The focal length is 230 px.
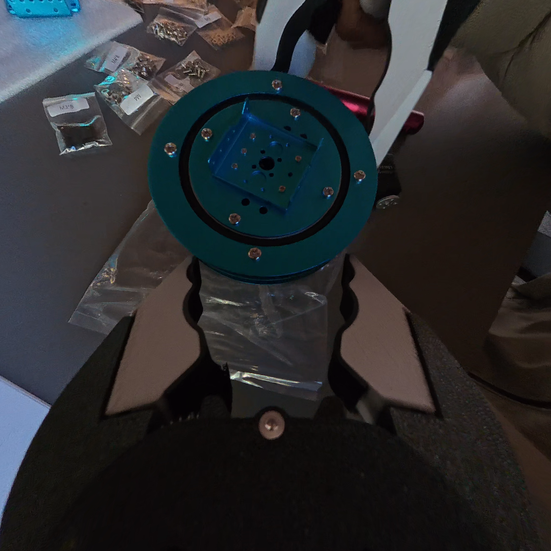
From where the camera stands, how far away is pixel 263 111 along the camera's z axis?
0.124 m

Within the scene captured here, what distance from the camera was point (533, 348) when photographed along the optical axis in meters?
0.238

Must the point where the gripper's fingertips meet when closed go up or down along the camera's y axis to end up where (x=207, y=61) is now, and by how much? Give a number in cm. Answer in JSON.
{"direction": "up", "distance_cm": 20.1}

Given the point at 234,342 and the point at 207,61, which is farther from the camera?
the point at 207,61

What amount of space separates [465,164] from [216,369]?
1.062ft

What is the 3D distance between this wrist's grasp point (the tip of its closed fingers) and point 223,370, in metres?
0.091

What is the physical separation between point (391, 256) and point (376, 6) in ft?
0.546

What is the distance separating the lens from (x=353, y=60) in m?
0.266

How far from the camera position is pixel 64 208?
0.177 m

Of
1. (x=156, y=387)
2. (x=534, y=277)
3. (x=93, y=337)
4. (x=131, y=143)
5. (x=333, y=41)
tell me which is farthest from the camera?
(x=534, y=277)

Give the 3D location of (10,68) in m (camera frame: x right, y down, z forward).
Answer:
(-0.224, -0.175, 0.195)

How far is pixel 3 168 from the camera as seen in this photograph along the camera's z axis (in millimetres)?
177

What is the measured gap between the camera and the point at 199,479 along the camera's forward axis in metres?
0.044

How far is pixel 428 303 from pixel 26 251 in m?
0.318

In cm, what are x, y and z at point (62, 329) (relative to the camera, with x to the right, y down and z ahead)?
(-14.5, 3.7, 15.7)

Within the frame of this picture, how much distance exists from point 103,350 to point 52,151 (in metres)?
0.210

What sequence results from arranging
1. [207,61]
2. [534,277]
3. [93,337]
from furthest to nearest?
[534,277] → [207,61] → [93,337]

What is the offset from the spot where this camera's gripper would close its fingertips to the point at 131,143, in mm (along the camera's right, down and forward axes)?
(-124, -98, 46)

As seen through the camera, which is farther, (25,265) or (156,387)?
(25,265)

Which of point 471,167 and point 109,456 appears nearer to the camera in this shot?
point 109,456

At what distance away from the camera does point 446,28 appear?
0.345 ft

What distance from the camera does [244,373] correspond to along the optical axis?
167 millimetres

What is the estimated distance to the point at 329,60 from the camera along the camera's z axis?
26.0 cm

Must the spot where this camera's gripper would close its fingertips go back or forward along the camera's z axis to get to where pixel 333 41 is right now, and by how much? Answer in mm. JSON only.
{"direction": "forward", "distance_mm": 116}

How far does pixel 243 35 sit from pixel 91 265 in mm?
283

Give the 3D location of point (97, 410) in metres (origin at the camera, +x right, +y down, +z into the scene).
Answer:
(-0.044, 0.034, 0.058)

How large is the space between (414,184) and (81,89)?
32.2 centimetres
